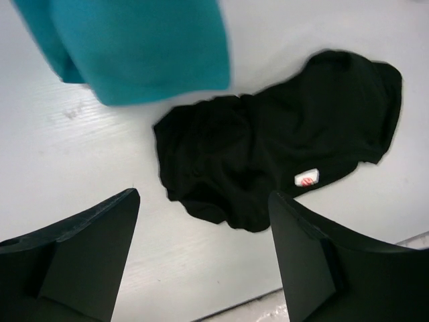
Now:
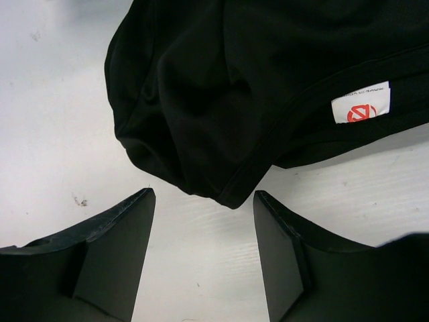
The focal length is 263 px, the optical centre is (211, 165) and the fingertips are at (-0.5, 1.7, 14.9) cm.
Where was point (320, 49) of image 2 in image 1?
[293, 156]
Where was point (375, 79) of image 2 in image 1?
[312, 167]
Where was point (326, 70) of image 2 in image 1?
[294, 164]
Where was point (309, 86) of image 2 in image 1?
[288, 171]
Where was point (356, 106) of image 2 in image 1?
[304, 178]
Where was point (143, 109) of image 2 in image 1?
[192, 179]
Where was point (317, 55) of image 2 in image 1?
[292, 158]
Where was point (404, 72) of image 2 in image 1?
[322, 165]
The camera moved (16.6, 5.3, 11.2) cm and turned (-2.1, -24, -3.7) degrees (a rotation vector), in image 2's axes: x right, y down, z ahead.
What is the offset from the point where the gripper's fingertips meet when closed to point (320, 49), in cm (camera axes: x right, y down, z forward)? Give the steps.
In image 1: (293, 156)
Lens distortion: small
Corrected for the turn = (293, 156) rotated by (2.1, 24, 3.7) degrees = (443, 153)
Parallax in x = 443 - 320 = 123 px
Pixels from centre = 443 - 211 = 232 px
Depth = (focal length · move right - pixels from centre · move ahead) / parallax = (263 · 16.6 - 232 · 11.2) / 123 = (4365.8 - 2598.4) / 123 = 1767.4 / 123 = 14.4 cm
Right of the camera = (x - centre x) · depth / focal length = (320 - 211) · 14.4 / 263 = 6.0 cm
Down from the camera = (y - centre y) · depth / focal length = (49 - 165) · 14.4 / 263 = -6.4 cm
From the fingertips = (right, down, depth) - fingertips = (6.0, -6.4, 14.4) - (-0.5, 1.7, 14.9) = (6.5, -8.1, -0.5) cm
Between the fingers? no
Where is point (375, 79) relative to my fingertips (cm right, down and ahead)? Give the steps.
In image 1: (312, 167)
Lens distortion: small
Corrected for the turn = (312, 167) rotated by (2.1, 24, 3.7) degrees = (474, 169)
Parallax in x = 474 - 375 = 99 px
Pixels from centre = 474 - 211 = 263 px
Depth = (focal length · move right - pixels from centre · move ahead) / parallax = (263 · 16.6 - 263 · 11.2) / 99 = (4365.8 - 2945.6) / 99 = 1420.2 / 99 = 14.3 cm
Right of the camera = (x - centre x) · depth / focal length = (375 - 211) · 14.3 / 263 = 8.9 cm
Down from the camera = (y - centre y) · depth / focal length = (79 - 165) · 14.3 / 263 = -4.7 cm
From the fingertips = (right, down, depth) - fingertips = (8.9, -4.7, 14.3) - (-0.5, 1.7, 14.9) = (9.4, -6.4, -0.6) cm
Between the fingers? no
